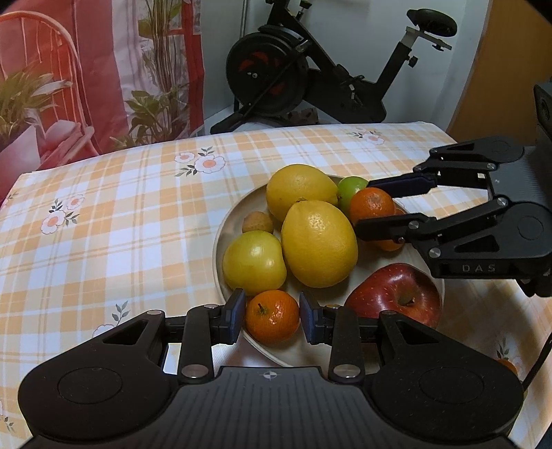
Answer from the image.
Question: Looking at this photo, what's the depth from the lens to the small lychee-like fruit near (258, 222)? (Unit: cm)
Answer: Approximately 21.1 centimetres

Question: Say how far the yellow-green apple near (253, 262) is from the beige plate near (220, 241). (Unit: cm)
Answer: Approximately 4.4 centimetres

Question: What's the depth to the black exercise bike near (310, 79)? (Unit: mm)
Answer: Approximately 1059 millimetres

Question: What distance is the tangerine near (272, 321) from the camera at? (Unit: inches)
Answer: Approximately 5.8 inches

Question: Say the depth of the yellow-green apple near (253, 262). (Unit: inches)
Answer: Approximately 6.5 inches

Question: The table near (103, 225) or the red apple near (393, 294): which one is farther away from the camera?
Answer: The table

